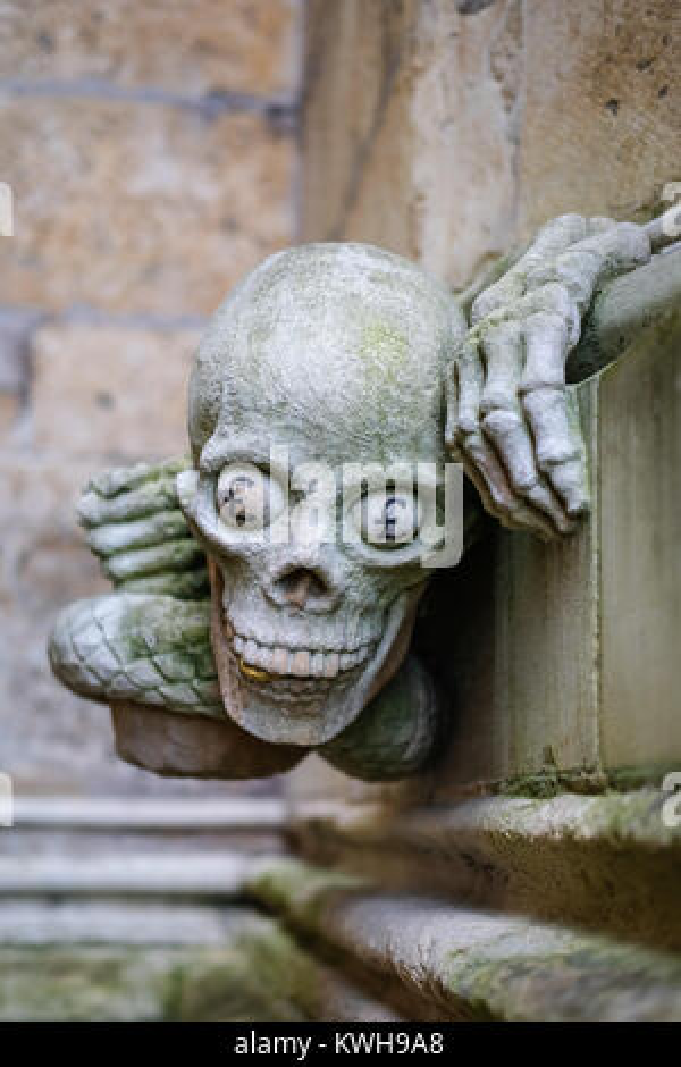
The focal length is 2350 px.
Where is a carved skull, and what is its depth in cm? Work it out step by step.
Location: (330, 409)
Endpoints: (284, 741), (339, 246)
Size in pixels = sqrt((339 - 284)^2 + (741 - 246)^2) = 498 px
Real size: about 30.1 cm
Depth = focal length * real size / size in pixels = 2350 * 30.1 / 498 = 142.0 cm
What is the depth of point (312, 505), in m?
1.403
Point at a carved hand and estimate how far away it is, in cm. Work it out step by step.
Location: (532, 373)
Endpoints: (502, 523), (570, 216)
Size in pixels = sqrt((570 - 502)^2 + (523 - 216)^2) = 314 px
Real size: about 18.1 cm
Depth = focal length * real size / size in pixels = 2350 * 18.1 / 314 = 135.5 cm
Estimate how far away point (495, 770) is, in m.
1.514
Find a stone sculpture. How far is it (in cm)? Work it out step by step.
Location: (332, 602)
Endpoints: (123, 757), (564, 216)
Size in pixels = sqrt((564 - 123)^2 + (757 - 216)^2) = 698 px
Real size: about 42.5 cm
Depth = focal length * real size / size in pixels = 2350 * 42.5 / 698 = 143.1 cm
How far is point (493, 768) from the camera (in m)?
1.520
